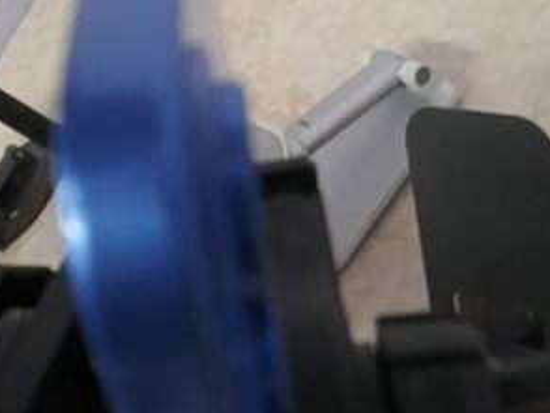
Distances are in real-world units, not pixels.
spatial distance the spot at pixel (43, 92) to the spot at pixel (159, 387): 72.7 cm
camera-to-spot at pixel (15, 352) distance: 16.8 cm
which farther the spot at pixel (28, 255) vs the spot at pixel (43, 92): the spot at pixel (43, 92)
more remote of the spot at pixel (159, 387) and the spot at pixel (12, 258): the spot at pixel (12, 258)
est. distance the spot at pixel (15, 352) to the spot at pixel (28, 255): 48.0 cm
